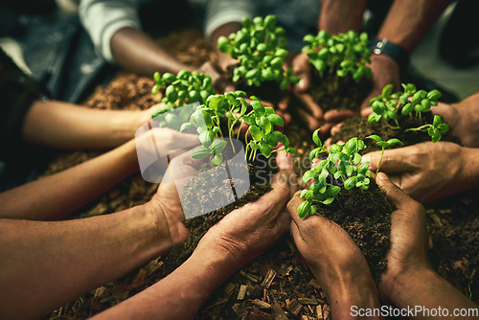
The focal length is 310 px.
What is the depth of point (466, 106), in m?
0.423
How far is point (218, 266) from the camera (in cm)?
32.7
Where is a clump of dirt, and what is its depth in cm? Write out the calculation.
Location: (387, 131)
Endpoints: (331, 136), (457, 138)
Size in the image = √((457 - 331)² + (138 - 136)²) = 126 px
Real size ≈ 16.1 cm
Distance from the camera = focal length × real size / size in the image = 310 × 16.1 / 126 = 39.6 cm
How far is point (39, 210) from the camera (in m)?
0.391
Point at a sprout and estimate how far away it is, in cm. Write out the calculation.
Location: (339, 171)
Endpoints: (298, 214), (363, 142)
Size in the image = √((363 - 298)² + (214 - 142)²) = 97 px
Real size ≈ 9.7 cm
Distance from the camera = focal length × real size / size in the image = 310 × 9.7 / 97 = 31.0 cm
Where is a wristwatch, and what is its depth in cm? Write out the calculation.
Location: (390, 52)
Endpoints: (372, 41), (408, 61)
Size in the image = √((408 - 372)² + (61 - 41)²) = 41 px
Real size ≈ 6.8 cm
Distance from the camera = focal length × real size / size in the image = 310 × 6.8 / 41 = 51.4 cm
